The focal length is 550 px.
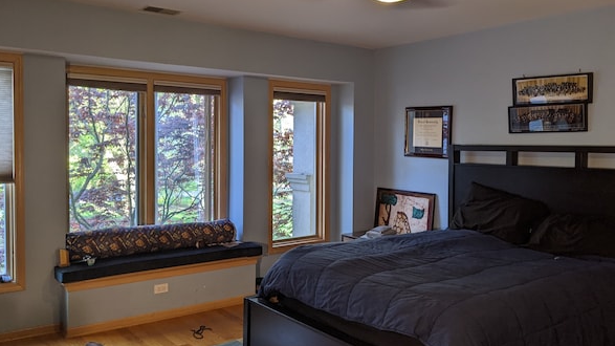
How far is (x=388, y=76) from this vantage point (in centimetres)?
547

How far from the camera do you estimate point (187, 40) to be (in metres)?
4.35

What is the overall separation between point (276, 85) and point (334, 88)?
0.74 meters

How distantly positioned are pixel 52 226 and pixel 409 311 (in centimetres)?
278

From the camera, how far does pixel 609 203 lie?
148 inches

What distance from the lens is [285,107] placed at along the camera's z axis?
17.5ft

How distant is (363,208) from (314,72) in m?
1.47

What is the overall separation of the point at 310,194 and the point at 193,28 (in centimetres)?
206

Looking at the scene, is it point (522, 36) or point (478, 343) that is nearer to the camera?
point (478, 343)

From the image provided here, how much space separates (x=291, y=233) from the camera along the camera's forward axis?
548 cm

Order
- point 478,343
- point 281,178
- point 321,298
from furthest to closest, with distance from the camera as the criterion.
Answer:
point 281,178 > point 321,298 > point 478,343

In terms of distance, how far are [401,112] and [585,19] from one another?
6.07ft

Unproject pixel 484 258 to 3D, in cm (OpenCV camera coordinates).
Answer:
(108, 52, 336)

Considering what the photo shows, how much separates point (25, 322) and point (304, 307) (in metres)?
2.17

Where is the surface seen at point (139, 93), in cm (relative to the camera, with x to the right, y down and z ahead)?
(-139, -66, 459)

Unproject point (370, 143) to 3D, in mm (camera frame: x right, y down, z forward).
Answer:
(644, -306, 5624)

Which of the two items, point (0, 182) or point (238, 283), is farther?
point (238, 283)

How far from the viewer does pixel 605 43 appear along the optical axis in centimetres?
385

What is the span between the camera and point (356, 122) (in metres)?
5.49

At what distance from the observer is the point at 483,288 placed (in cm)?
263

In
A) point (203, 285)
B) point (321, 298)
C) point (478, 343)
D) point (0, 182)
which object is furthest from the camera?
point (203, 285)

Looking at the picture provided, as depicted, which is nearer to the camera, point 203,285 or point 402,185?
point 203,285

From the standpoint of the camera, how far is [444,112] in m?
4.92
